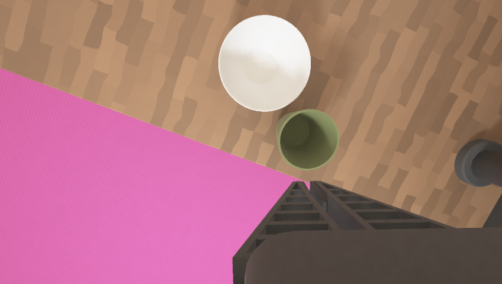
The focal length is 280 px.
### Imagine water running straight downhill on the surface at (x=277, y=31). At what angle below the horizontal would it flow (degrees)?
59

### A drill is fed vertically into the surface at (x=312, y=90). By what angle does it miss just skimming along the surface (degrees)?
90

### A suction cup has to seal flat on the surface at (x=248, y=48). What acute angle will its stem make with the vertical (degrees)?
43

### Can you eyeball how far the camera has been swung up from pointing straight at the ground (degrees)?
12

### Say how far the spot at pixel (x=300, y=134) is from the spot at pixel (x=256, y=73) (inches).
5

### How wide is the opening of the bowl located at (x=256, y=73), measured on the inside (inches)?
5

